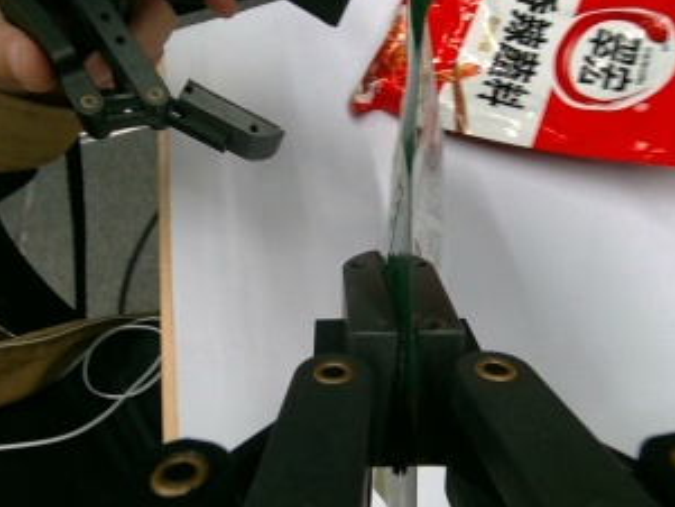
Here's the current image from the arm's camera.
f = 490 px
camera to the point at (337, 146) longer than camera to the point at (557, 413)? Yes.
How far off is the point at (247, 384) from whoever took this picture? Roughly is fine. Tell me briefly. The point at (247, 384) lies at roughly 25 cm from the camera.
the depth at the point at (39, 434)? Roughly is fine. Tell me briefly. Looking through the camera, the point at (39, 434) is about 30 cm away.
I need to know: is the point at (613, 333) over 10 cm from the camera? Yes.
